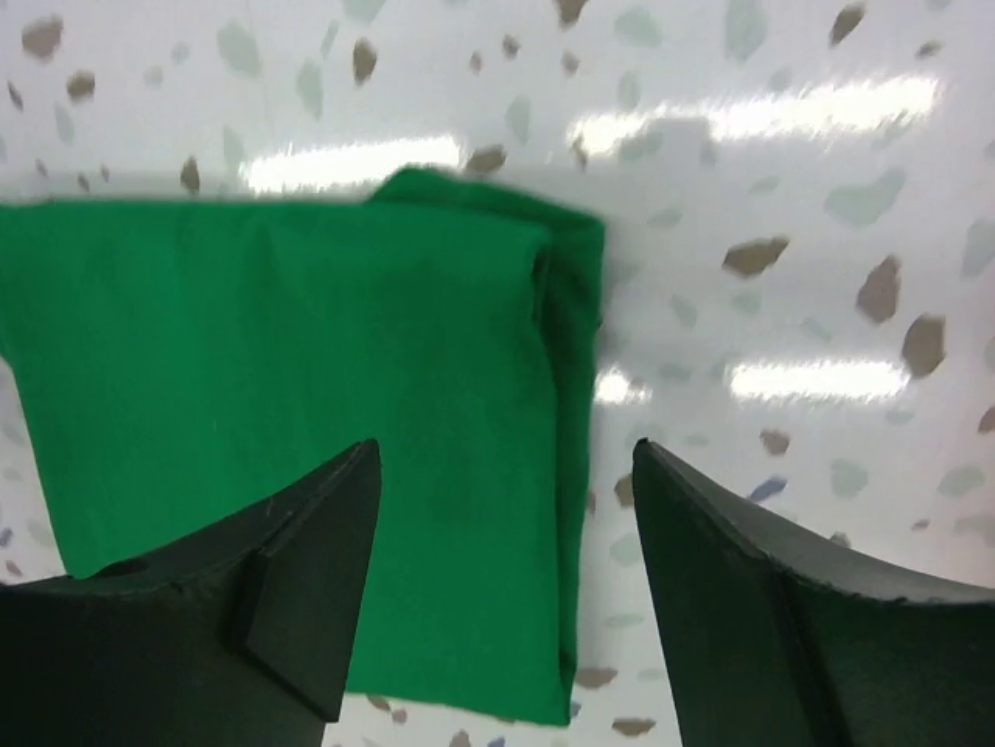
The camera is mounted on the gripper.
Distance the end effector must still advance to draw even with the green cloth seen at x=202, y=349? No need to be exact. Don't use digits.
eight centimetres
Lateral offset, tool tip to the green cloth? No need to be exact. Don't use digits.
left: twelve centimetres
